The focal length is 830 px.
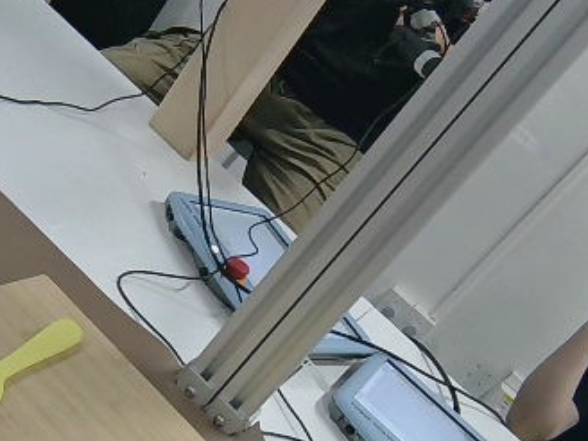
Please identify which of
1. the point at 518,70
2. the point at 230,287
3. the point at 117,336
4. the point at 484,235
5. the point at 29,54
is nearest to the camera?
the point at 518,70

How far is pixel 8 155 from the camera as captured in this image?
3.245 ft

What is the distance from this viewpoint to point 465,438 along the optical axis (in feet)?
3.575

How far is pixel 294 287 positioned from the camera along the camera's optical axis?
1.957 feet

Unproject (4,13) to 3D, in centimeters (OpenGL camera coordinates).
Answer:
(-46.2, 33.0, -133.1)

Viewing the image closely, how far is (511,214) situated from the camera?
2.445 metres

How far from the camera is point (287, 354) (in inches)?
23.97

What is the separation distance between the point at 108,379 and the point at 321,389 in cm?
48.1

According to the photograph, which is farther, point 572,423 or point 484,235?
point 484,235

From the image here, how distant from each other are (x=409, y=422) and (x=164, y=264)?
36.4 centimetres

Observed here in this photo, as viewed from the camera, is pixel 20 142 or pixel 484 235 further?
pixel 484 235

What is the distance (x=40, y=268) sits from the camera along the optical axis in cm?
66.4

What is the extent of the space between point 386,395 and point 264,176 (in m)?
0.649

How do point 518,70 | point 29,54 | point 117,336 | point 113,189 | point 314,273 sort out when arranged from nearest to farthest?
point 518,70 < point 314,273 < point 117,336 < point 113,189 < point 29,54

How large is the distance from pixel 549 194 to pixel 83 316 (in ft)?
6.537

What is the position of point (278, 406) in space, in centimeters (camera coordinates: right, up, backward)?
(-1.7, -21.1, -92.9)

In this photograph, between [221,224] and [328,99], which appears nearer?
[221,224]

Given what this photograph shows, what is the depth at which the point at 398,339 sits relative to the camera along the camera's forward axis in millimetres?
1290

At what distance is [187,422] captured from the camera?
59.7 centimetres

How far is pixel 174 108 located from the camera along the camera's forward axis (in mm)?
1317

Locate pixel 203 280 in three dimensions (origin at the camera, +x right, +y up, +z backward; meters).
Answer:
(-0.115, -0.076, -1.041)

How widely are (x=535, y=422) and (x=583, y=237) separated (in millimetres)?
963

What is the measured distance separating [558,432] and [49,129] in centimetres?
108.3
